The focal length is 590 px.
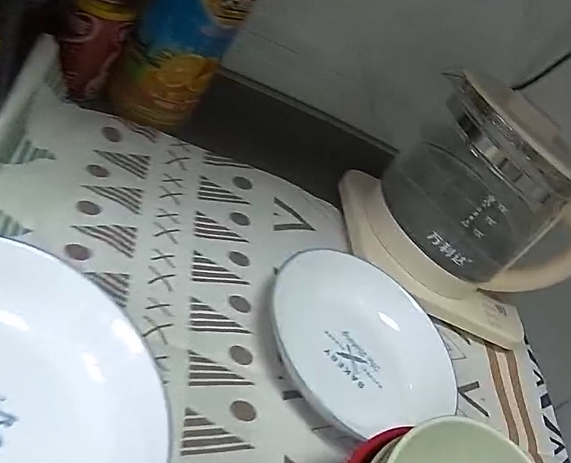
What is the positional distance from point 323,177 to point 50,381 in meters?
0.363

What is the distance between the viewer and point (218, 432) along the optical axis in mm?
325

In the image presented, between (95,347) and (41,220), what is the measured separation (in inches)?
4.68

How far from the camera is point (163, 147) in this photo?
1.588 ft

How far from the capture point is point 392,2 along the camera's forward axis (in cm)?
52.7

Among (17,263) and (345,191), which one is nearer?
(17,263)

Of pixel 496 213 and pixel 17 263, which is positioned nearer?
pixel 17 263

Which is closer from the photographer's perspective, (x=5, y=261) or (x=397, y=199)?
(x=5, y=261)

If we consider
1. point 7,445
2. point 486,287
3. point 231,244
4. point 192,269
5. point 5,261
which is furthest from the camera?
point 486,287

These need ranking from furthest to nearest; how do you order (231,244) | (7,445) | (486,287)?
(486,287), (231,244), (7,445)

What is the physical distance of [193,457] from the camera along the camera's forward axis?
0.306m

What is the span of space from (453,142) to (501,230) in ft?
0.265

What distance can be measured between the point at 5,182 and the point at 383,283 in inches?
11.74

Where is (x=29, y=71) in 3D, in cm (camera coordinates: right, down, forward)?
(-17.3, -12.0, 38.0)

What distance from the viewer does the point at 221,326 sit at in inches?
15.24

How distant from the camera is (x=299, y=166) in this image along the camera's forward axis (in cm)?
56.9

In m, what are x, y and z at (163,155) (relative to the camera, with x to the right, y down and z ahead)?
(-0.099, -0.064, 0.479)

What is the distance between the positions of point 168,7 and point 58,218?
0.187 metres

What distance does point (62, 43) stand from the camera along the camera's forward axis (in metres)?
0.449

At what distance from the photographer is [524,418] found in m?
0.518

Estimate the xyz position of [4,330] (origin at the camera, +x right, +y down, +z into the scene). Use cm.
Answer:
(-14.7, 4.9, 28.2)

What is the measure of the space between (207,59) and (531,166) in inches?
10.51

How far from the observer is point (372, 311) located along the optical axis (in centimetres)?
46.8
